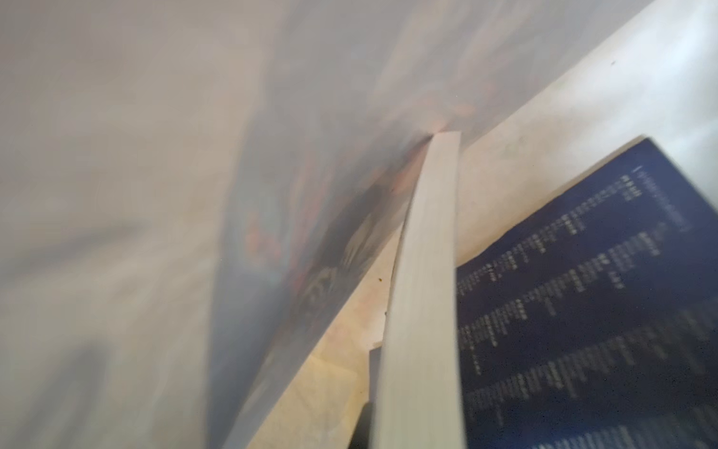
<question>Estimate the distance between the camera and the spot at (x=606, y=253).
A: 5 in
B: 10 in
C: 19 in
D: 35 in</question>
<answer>A</answer>
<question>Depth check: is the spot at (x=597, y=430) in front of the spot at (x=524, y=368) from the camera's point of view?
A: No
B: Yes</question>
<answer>B</answer>
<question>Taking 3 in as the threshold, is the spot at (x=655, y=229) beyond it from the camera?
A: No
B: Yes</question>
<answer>B</answer>
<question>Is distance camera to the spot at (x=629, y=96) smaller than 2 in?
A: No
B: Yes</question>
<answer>A</answer>
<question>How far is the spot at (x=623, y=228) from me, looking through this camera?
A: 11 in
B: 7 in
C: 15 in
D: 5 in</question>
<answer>D</answer>
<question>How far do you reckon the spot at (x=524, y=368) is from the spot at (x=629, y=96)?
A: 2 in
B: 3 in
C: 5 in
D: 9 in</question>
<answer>C</answer>
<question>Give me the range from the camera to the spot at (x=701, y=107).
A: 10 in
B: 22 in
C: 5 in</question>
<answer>C</answer>
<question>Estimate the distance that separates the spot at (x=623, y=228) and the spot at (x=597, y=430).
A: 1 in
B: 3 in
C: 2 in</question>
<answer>B</answer>
